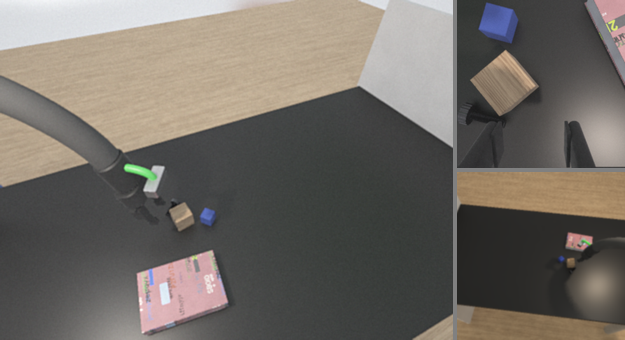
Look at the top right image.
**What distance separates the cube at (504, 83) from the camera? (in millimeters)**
Maybe 167 mm.

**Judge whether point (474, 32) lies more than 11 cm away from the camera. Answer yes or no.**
yes

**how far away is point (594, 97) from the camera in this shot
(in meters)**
The camera is 0.205 m from point (594, 97).

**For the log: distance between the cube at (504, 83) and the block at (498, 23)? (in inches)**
Just about 2.6 in.

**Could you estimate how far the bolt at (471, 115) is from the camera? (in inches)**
7.8 in, roughly.

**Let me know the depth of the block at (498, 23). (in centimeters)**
18.5 cm.

